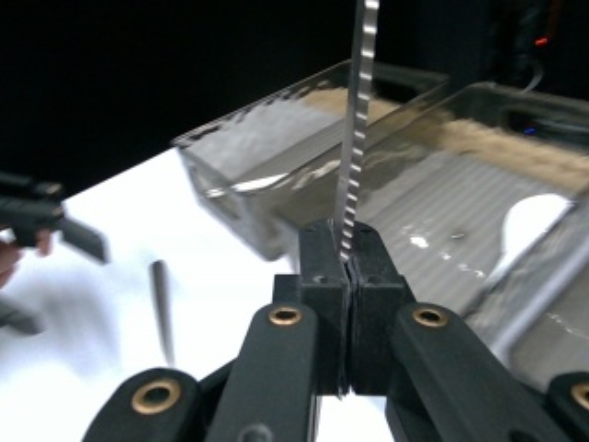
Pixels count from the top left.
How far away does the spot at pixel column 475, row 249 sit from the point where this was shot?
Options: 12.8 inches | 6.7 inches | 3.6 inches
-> 12.8 inches
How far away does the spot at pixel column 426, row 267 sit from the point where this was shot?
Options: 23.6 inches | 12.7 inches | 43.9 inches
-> 12.7 inches
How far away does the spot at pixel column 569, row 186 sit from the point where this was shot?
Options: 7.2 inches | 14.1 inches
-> 14.1 inches
